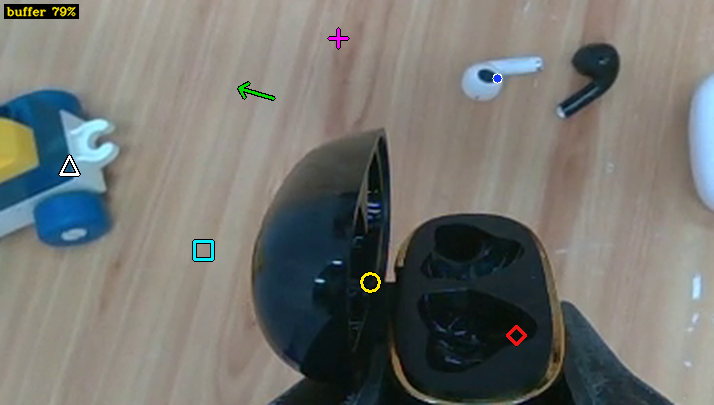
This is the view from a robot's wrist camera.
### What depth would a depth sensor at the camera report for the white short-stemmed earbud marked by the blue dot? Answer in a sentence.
The white short-stemmed earbud marked by the blue dot lies at roughly 30.9 centimeters from the camera.

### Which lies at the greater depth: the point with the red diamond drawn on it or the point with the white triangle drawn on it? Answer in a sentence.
Looking at the point with the red diamond drawn on it and the point with the white triangle drawn on it, the one further back is the point with the white triangle drawn on it.

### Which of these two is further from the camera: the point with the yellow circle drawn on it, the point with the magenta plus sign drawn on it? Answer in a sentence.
Between the point with the yellow circle drawn on it and the point with the magenta plus sign drawn on it, the object deeper in the scene is the point with the magenta plus sign drawn on it.

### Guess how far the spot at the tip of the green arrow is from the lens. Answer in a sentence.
The z-distance from the camera to the spot at the tip of the green arrow is 35.9 centimeters.

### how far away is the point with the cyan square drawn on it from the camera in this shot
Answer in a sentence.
Measured from the camera, the point with the cyan square drawn on it is 34.8 centimeters away.

